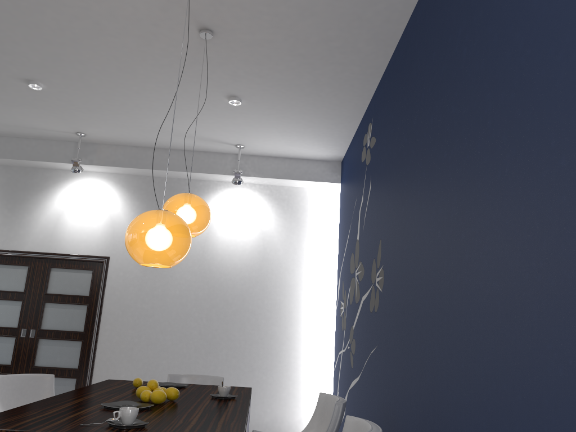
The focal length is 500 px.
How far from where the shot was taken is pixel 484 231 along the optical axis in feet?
7.00

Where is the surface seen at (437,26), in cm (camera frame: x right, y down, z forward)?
(89, -113, 297)

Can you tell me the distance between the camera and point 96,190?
22.1 feet

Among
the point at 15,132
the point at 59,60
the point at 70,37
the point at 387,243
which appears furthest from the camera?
the point at 15,132

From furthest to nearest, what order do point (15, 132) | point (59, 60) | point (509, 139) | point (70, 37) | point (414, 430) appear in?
point (15, 132), point (59, 60), point (70, 37), point (414, 430), point (509, 139)

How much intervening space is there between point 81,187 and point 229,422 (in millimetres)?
5202

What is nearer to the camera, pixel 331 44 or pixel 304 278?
pixel 331 44

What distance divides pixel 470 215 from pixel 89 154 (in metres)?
5.52

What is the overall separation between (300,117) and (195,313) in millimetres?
2869

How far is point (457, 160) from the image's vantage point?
2507mm

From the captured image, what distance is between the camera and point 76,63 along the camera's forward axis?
4.56m

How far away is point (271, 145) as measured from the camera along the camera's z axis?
6.25m

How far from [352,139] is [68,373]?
178 inches

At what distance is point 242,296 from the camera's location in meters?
6.51

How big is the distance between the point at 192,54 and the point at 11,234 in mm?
3936

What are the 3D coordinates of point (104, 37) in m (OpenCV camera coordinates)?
(-1.52, -1.47, 4.12)

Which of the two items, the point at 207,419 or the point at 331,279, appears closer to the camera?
the point at 207,419

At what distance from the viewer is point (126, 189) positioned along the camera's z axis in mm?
6758

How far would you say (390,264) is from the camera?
12.1 ft

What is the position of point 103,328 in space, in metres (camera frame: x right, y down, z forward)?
(-2.34, 1.42, 6.33)

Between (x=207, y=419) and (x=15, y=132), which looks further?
(x=15, y=132)

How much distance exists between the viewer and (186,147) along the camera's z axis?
649 centimetres

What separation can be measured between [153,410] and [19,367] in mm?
4545
